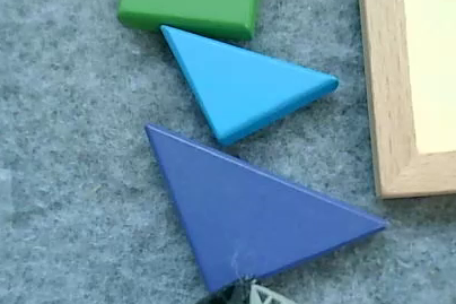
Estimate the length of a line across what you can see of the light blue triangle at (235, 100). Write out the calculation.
Real span ~ 2.4 cm
Endpoints: (223, 143), (251, 51)
Apparent span = sqrt((251 - 223)**2 + (143 - 51)**2) = 96 px
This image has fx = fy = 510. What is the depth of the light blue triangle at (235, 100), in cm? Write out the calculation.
Depth = focal length * real span / apparent span = 510 * 2.4 / 96 = 12.8 cm
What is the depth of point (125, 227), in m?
0.14
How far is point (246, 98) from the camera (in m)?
0.13
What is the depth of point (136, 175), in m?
0.14
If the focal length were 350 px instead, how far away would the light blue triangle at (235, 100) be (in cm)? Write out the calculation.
Depth = focal length * real span / apparent span = 350 * 2.4 / 96 = 8.8 cm
